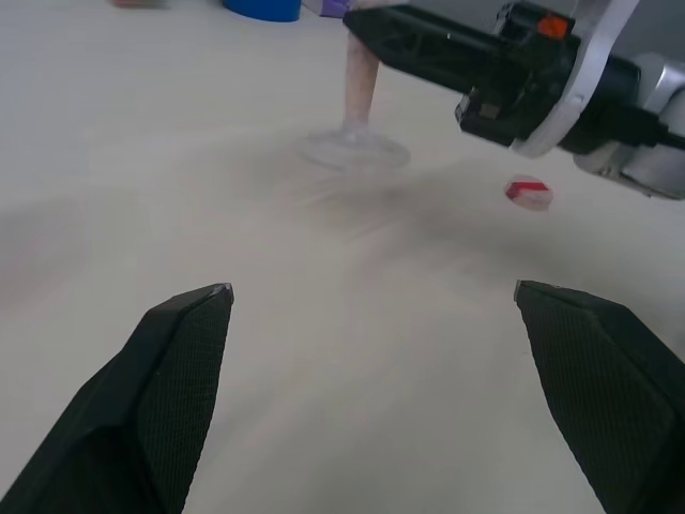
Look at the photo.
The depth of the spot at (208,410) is 0.085 m.
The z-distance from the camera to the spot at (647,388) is 0.061 m.
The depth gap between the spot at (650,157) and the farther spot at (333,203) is 0.089 m.
